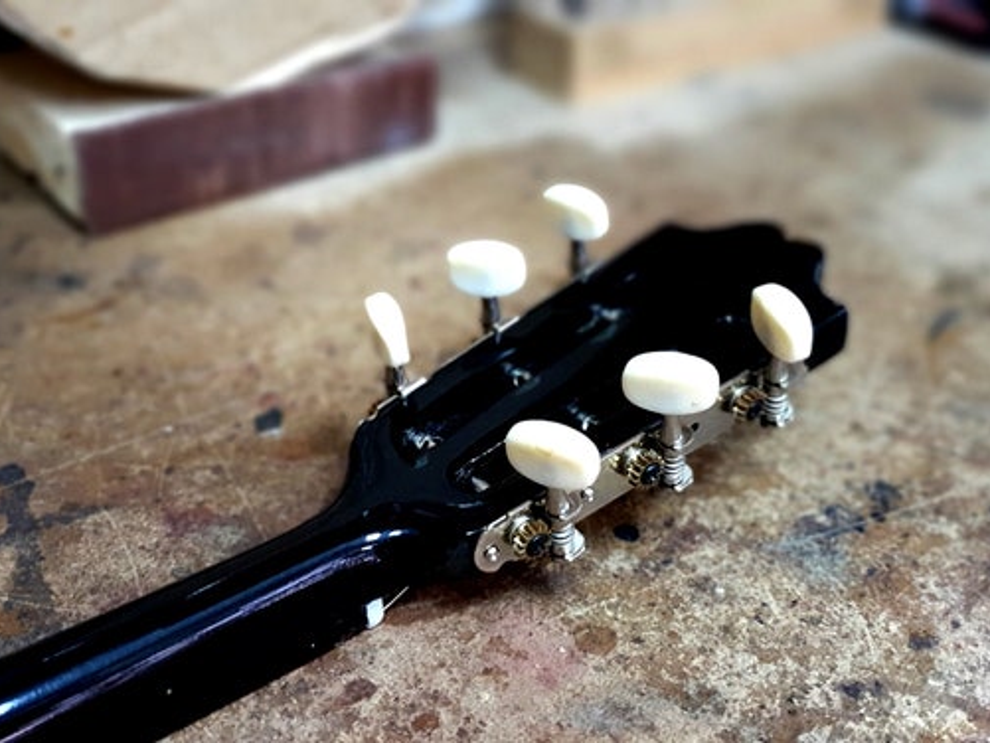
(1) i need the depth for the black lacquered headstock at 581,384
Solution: Approx. 464 mm
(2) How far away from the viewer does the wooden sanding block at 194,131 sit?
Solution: Approx. 629 mm
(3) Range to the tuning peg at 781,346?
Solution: Approx. 438 mm
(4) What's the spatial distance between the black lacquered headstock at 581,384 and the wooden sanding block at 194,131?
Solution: Approx. 226 mm
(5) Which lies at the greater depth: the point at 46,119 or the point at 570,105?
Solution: The point at 570,105
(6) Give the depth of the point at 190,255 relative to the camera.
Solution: Approx. 609 mm
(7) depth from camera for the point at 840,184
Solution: Approx. 696 mm
